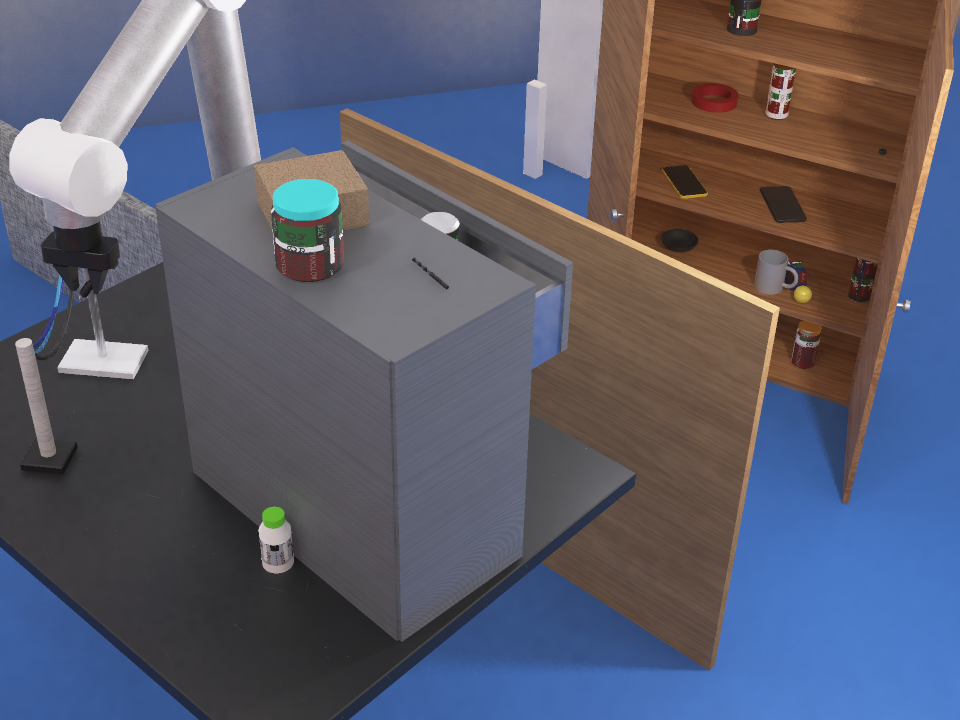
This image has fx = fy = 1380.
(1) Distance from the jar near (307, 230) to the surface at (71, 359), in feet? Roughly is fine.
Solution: Around 3 feet
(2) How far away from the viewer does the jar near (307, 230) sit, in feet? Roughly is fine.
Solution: Around 5 feet
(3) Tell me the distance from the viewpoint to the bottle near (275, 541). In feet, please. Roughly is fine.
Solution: Around 6 feet
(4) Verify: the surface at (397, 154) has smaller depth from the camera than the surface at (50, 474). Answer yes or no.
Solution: No
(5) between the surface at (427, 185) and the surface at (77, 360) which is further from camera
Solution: The surface at (77, 360)
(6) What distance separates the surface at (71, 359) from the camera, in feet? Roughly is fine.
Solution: Around 7 feet
